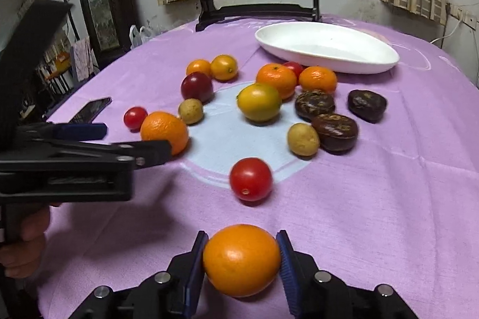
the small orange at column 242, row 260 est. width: 35 millimetres
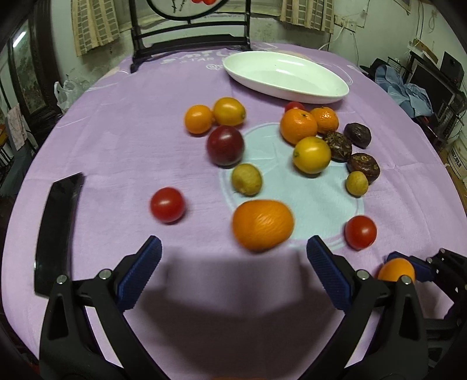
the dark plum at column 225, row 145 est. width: 36 millimetres
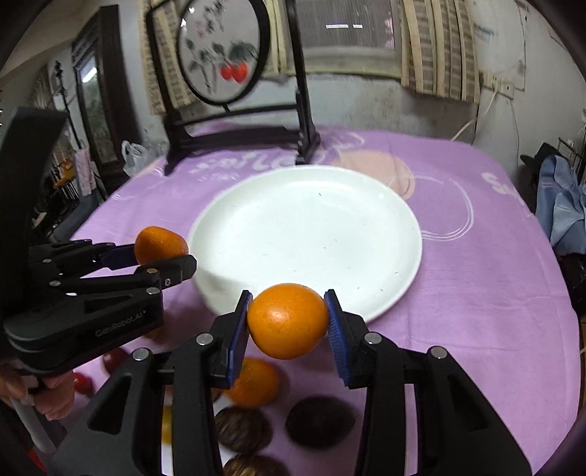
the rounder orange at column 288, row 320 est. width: 36 millimetres
